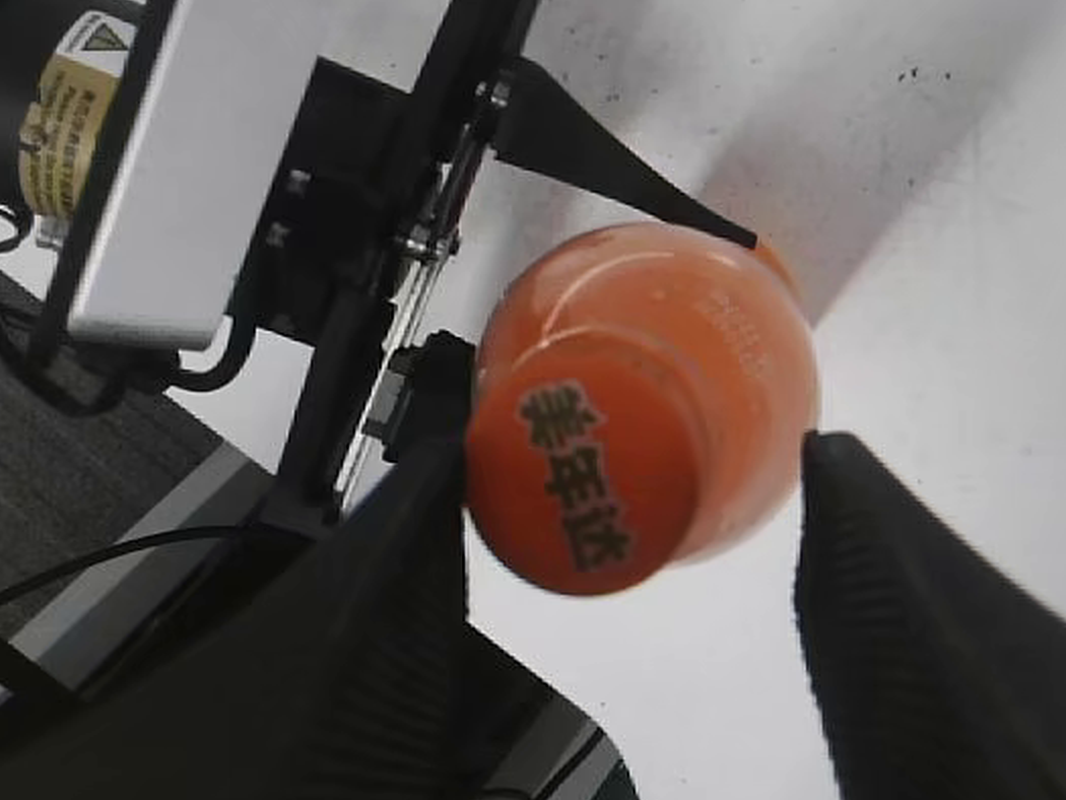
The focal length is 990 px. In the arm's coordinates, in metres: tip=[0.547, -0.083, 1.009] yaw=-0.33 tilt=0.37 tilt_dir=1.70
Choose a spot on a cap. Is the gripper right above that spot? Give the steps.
Cap: pixel (581, 476)
Where the gripper would land: (636, 516)
Error right in the picture ≈ -0.006 m
Error up in the picture ≈ 0.005 m
Picture right, in the arm's axes = (cos(yaw), sin(yaw)) = (cos(-0.33), sin(-0.33)) = (0.946, -0.324)
Picture up, in the arm's axes = (-sin(yaw), cos(yaw)) = (0.324, 0.946)
Move = error right * picture right + error up * picture up = -0.006 * (0.946, -0.324) + 0.005 * (0.324, 0.946) = (-0.004, 0.007) m
Goal = tip + move = (0.547, -0.083) + (-0.004, 0.007) = (0.543, -0.076) m
Distance to move = sqrt((-0.004)^2 + 0.007^2) = 0.008 m
Lined up (within 0.02 m)? 0.008 < 0.02, so yes
